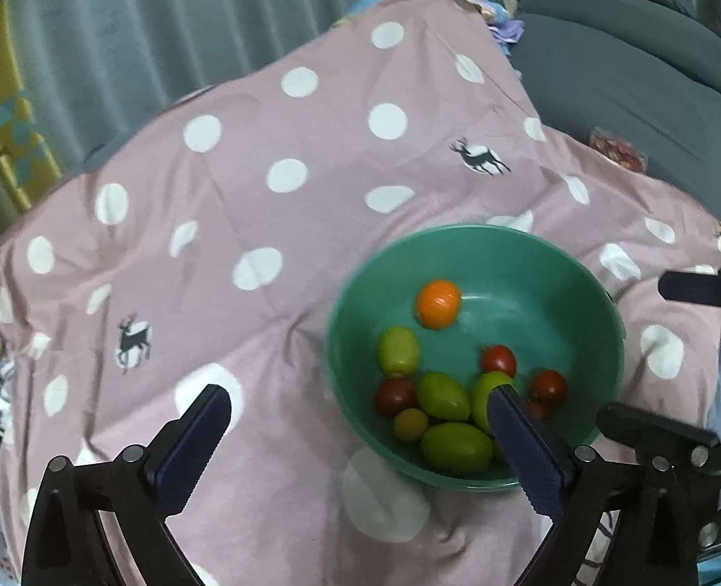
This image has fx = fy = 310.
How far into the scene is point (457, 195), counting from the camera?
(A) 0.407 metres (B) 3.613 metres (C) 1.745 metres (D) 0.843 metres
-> (A) 0.407 metres
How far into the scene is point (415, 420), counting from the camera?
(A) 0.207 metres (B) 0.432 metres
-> (A) 0.207 metres
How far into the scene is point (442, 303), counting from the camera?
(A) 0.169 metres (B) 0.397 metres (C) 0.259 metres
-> (C) 0.259 metres
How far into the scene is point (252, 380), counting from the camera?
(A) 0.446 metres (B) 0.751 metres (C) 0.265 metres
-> (C) 0.265 metres
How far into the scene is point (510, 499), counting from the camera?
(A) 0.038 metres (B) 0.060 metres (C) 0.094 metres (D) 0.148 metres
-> (D) 0.148 metres
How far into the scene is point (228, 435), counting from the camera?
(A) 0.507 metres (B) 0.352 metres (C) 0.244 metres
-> (C) 0.244 metres
